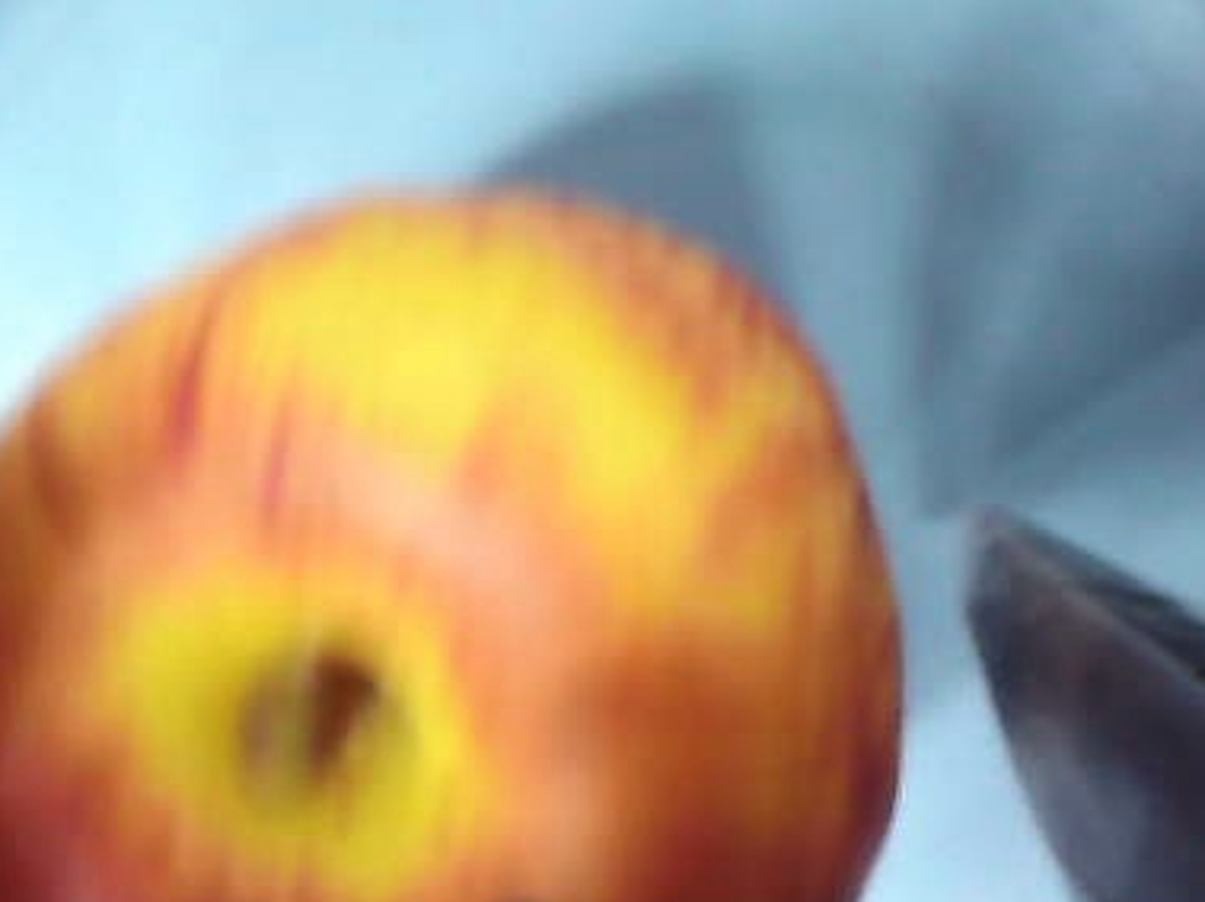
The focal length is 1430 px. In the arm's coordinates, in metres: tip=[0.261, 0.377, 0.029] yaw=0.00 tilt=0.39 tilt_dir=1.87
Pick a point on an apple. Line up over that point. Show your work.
Apple: pixel (409, 690)
Going straight down, the gripper lands at: (499, 547)
Gap right in the picture ≈ 0.001 m
Gap up in the picture ≈ 0.002 m
Picture right, in the arm's axes = (cos(yaw), sin(yaw)) = (cos(0.00), sin(0.00)) = (1.000, 0.000)
Picture up, in the arm's axes = (-sin(yaw), cos(yaw)) = (0.000, 1.000)
Move = gap right × picture right + gap up × picture up = 0.001 × (1.000, 0.000) + 0.002 × (0.000, 1.000) = (0.001, 0.002) m
Target = tip + move = (0.261, 0.377) + (0.001, 0.002) = (0.262, 0.379) m
Distance to move = √(0.001² + 0.002²) = 0.002 m
Lined up already (within 0.02 m)? 0.002 < 0.02, so yes
